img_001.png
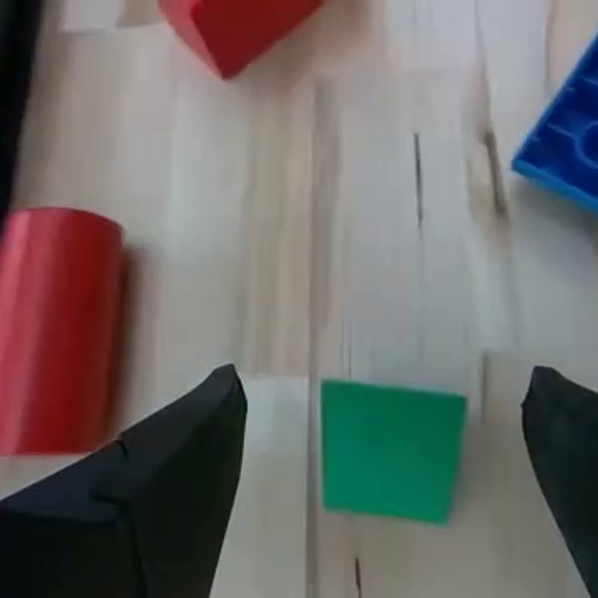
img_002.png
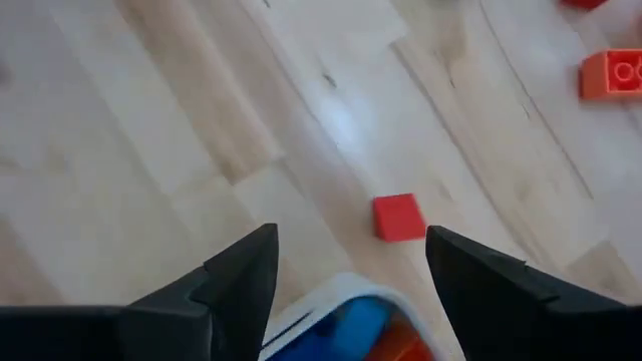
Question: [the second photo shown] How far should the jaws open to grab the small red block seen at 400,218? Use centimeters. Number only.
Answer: 3.4

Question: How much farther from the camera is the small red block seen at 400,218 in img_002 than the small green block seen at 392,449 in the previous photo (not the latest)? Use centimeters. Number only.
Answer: 10.9

